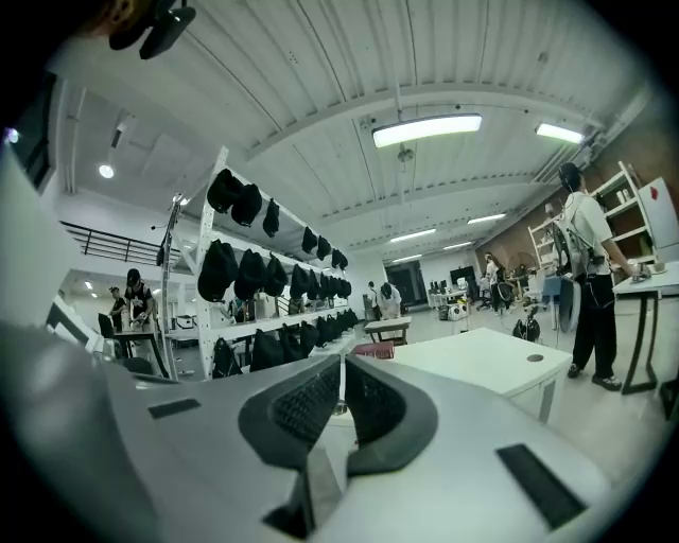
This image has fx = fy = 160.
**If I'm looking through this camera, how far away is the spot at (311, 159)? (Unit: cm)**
About 181 centimeters.

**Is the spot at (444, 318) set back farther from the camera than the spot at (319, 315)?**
Yes.

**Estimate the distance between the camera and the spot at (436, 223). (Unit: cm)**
About 424 centimeters.

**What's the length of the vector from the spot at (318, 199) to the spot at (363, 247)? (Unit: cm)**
About 245 centimeters.

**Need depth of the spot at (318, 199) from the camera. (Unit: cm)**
About 269 centimeters.

